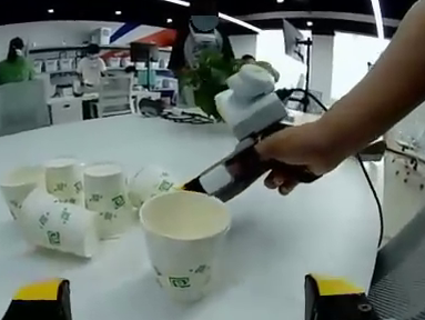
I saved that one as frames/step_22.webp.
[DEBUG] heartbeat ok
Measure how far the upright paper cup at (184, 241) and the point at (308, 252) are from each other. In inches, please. Around 7.7 inches.
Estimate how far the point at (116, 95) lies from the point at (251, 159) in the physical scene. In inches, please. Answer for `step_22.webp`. Approximately 118.5 inches.
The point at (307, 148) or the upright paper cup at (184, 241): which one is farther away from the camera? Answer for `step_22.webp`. I'd go with the point at (307, 148).
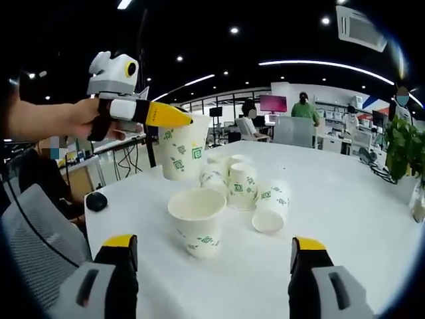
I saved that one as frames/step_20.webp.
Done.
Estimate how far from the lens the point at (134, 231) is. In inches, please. Roughly 8.8 inches.
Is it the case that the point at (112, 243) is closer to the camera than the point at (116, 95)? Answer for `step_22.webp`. Yes
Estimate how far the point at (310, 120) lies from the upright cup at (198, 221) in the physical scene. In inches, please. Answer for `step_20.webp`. Roughly 61.3 inches in a straight line.
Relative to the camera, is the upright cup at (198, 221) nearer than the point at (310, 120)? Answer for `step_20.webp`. Yes
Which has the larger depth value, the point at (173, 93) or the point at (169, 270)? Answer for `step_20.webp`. The more distant is the point at (173, 93).
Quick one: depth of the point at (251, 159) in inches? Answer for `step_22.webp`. 9.5 inches from the camera.
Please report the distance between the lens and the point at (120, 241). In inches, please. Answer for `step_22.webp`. The depth is 10.4 inches.
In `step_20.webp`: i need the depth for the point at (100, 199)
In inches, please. Around 11.5 inches.
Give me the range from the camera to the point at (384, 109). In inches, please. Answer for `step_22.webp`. The camera is 7.4 inches from the point at (384, 109).
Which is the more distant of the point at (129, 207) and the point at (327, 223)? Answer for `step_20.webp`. The point at (129, 207) is further.
